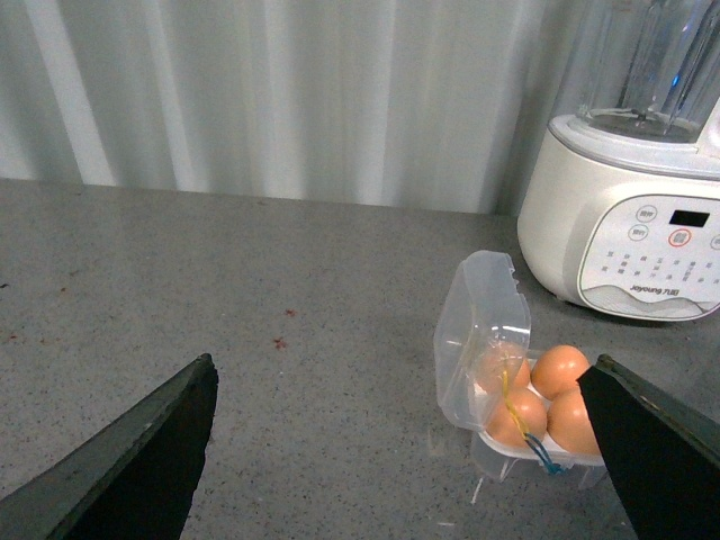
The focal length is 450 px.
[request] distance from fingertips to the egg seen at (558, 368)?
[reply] 27.5 cm
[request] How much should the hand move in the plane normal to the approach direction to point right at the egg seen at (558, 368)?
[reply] 14.1 cm to the right and 15.7 cm down
